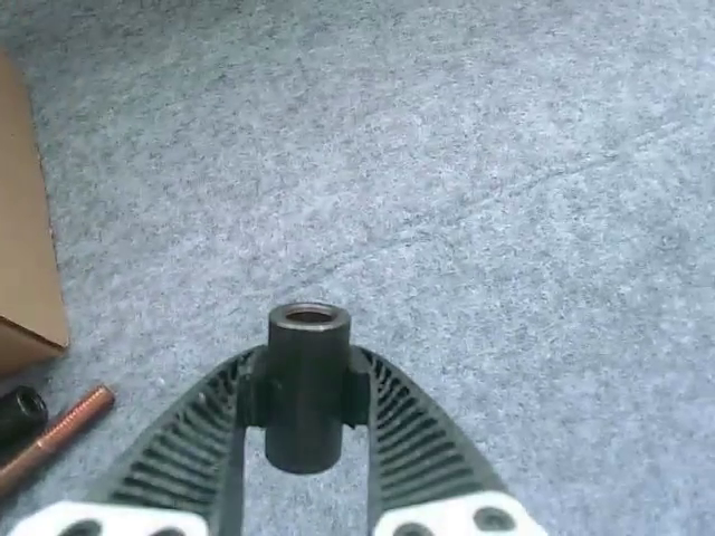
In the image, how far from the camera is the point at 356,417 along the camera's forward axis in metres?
0.12

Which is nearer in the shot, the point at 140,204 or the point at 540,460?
the point at 540,460

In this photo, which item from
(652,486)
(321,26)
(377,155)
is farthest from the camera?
(321,26)

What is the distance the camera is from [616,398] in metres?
0.18

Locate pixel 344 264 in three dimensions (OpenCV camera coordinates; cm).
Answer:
(-0.2, 0.3, 21.5)

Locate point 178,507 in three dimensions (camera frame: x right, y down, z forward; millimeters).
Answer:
(-26, 38, 78)

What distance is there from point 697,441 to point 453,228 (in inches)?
4.48

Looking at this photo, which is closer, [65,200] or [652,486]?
[652,486]

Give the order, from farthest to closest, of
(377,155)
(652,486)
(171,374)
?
(377,155), (171,374), (652,486)

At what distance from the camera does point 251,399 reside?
0.363ft

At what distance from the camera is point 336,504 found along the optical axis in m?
0.18

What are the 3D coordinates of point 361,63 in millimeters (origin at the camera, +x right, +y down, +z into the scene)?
(6, -101, 264)

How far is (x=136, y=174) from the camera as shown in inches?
9.78

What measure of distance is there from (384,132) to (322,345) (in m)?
0.16

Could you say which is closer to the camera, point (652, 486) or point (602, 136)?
point (652, 486)

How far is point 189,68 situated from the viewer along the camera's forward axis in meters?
0.28

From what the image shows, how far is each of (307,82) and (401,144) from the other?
64mm

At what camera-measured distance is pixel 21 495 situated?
0.19 metres

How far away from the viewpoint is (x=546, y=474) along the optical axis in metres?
0.17

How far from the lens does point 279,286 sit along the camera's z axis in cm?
21.3

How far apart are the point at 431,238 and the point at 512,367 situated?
62mm

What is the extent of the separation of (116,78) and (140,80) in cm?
1.5

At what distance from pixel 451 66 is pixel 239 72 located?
111 millimetres
